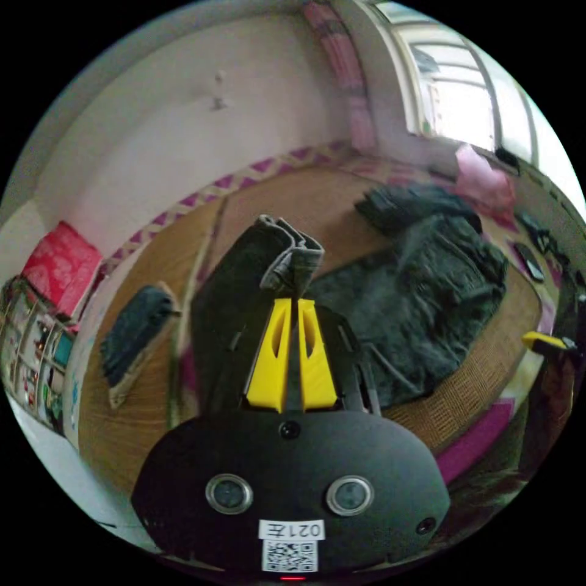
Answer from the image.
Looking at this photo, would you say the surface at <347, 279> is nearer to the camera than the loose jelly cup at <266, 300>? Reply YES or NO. Loose jelly cup not found
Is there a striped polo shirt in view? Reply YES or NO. NO
